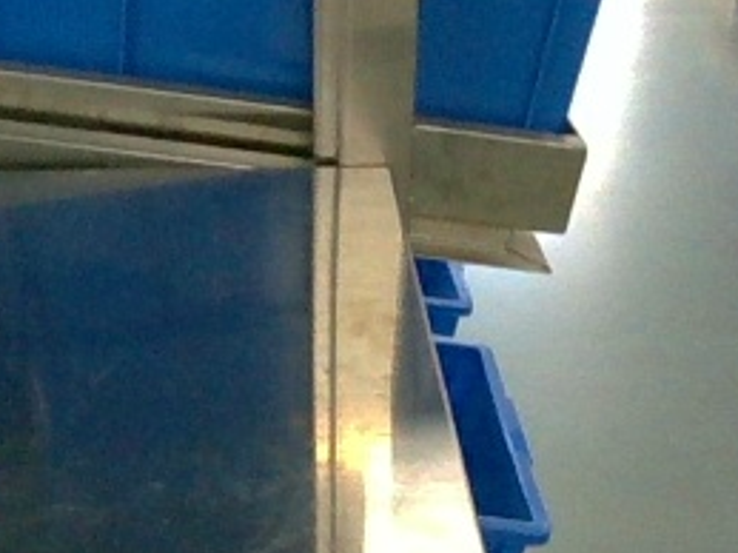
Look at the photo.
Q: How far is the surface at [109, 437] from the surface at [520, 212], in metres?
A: 0.440 m.
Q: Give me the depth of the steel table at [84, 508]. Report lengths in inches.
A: 17.2 in.
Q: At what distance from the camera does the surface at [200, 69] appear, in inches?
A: 32.1 in.
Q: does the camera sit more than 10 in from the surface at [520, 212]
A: Yes.
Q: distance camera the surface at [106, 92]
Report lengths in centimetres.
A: 78.4 cm.
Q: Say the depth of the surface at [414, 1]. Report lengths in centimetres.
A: 71.3 cm.
